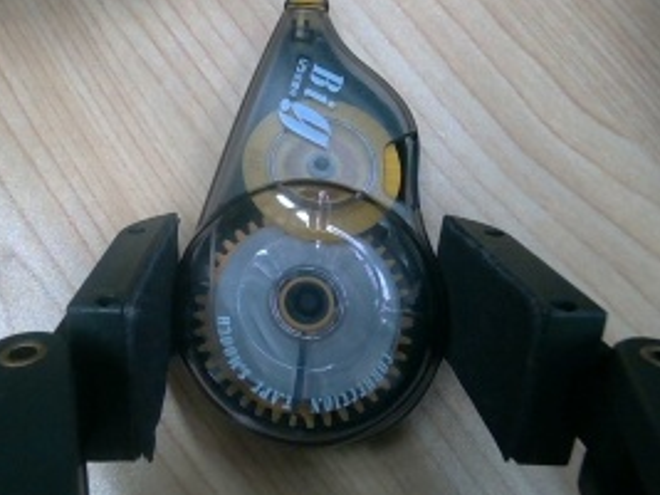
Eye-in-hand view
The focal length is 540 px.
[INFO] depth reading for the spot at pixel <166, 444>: 9.8 cm
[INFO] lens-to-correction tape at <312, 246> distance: 8.3 cm
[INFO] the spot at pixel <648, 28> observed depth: 14.2 cm
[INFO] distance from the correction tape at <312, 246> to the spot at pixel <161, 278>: 2.4 cm
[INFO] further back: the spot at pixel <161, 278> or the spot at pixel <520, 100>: the spot at pixel <520, 100>
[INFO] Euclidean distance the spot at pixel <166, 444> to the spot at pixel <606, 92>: 12.5 cm
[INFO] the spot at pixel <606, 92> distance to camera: 13.4 cm
